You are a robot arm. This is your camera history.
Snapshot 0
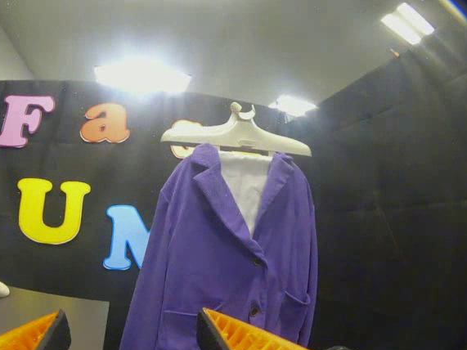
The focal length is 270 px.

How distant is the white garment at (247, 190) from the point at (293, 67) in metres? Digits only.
2.789
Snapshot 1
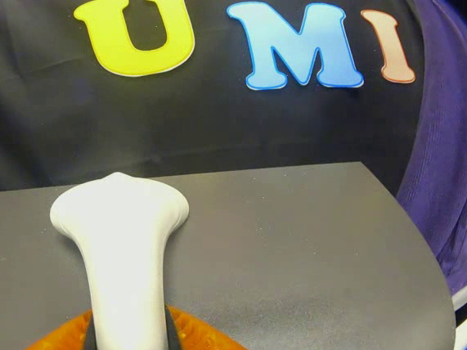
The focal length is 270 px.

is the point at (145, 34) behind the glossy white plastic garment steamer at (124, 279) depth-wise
yes
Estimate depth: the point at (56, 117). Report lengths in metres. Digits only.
0.593
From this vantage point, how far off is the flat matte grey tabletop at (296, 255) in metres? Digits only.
0.209
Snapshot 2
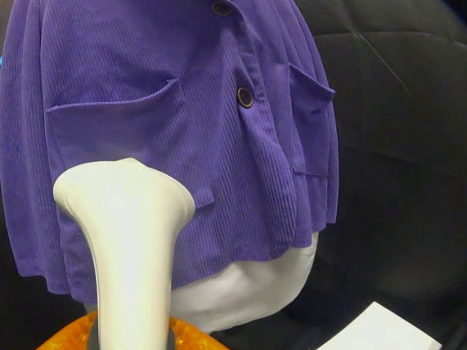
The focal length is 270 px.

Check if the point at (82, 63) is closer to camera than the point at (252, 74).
yes
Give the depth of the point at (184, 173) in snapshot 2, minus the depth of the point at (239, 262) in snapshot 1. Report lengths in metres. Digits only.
0.054
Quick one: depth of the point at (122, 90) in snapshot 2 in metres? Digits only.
0.220
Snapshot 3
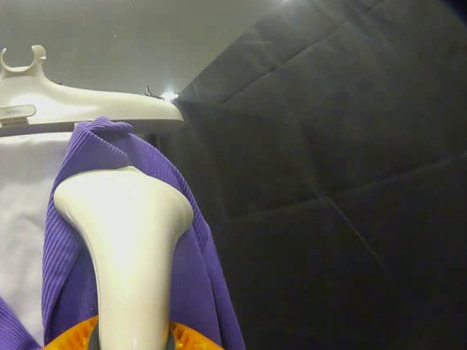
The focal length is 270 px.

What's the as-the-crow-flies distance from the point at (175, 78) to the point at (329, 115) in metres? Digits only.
2.732
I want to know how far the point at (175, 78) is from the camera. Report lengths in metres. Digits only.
2.924
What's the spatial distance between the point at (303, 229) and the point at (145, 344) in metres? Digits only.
0.571
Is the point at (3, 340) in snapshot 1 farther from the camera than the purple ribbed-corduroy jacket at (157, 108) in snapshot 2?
no
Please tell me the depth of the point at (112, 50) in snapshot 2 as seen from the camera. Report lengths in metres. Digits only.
0.208
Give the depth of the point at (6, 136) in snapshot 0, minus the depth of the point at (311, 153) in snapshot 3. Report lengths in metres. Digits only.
0.216
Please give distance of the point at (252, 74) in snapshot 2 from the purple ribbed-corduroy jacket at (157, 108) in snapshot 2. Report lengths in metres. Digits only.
0.106
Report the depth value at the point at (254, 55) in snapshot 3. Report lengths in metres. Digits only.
0.782
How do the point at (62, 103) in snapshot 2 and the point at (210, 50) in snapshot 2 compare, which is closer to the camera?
point at (62, 103) in snapshot 2
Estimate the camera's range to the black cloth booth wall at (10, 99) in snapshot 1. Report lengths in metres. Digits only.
0.511
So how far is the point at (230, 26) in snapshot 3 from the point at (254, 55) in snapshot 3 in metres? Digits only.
1.853
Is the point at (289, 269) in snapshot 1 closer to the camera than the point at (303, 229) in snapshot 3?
yes
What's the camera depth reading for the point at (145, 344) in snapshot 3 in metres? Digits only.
0.085
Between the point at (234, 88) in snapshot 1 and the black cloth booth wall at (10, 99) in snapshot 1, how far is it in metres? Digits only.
0.613
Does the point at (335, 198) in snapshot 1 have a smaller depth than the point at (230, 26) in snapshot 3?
yes
